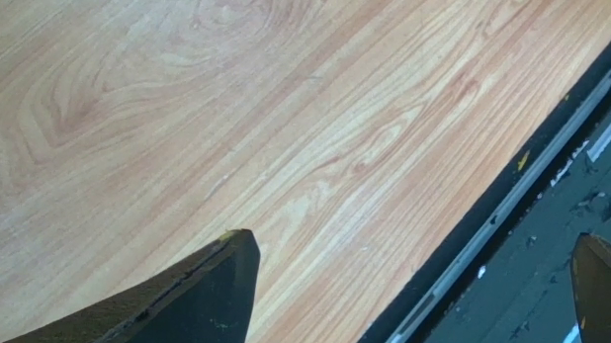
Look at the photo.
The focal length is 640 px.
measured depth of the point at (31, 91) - 8.3 in
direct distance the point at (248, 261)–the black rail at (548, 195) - 10.7 in
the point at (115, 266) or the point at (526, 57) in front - The point at (115, 266)
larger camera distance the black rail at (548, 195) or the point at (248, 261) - The black rail at (548, 195)
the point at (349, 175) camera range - 11.2 in
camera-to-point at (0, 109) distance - 8.2 in
